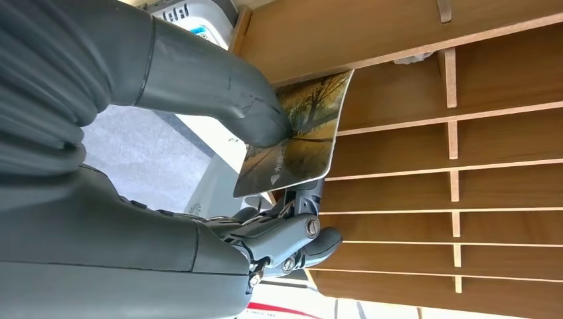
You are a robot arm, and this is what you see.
> What depth would a depth sensor at the camera report for the spot at pixel (226, 18)? Report lengths in centimetres. Just the number.
18
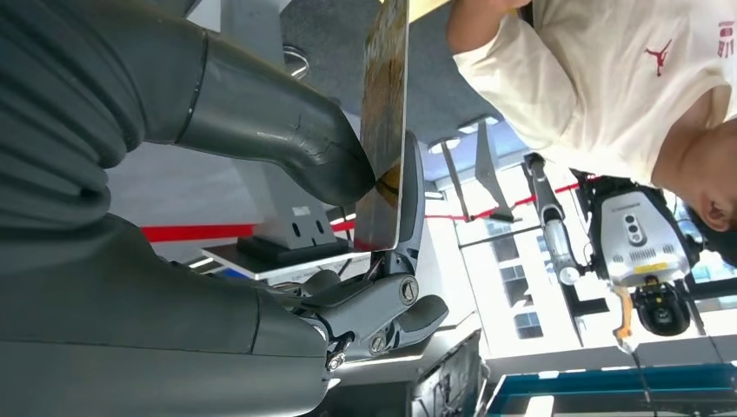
> What depth would a depth sensor at the camera report for the spot at pixel (665, 320)? Report lengths in centimetres. Just the number.
164
